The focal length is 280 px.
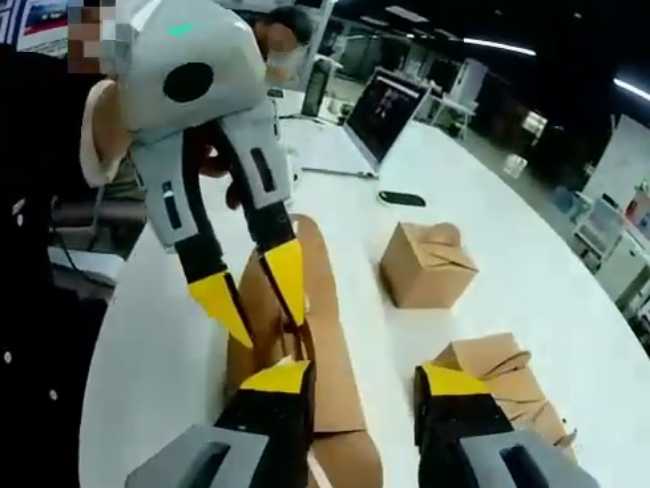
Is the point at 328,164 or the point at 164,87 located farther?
the point at 328,164

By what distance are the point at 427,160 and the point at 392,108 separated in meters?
0.34

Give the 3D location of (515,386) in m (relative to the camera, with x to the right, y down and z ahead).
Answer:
(0.177, 0.142, 0.199)

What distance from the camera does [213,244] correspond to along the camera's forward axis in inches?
5.64

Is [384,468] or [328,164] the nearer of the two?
[384,468]

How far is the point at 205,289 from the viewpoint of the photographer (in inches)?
5.49

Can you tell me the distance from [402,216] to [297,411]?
1.749ft

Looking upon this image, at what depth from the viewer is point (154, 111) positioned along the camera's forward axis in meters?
0.10

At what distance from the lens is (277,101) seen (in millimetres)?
1103

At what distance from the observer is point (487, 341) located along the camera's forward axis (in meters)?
0.24

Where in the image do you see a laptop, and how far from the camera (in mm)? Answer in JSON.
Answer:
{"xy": [384, 113], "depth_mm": 677}

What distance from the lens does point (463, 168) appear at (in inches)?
39.29

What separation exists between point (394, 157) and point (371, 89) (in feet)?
0.77

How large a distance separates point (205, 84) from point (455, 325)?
40.3cm

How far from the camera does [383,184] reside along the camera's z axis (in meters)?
0.67

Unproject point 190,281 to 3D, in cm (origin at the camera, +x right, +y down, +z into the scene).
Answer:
(-7.3, 2.0, 13.9)

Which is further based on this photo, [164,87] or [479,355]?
[479,355]

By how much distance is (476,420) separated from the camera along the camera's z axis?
0.07 metres
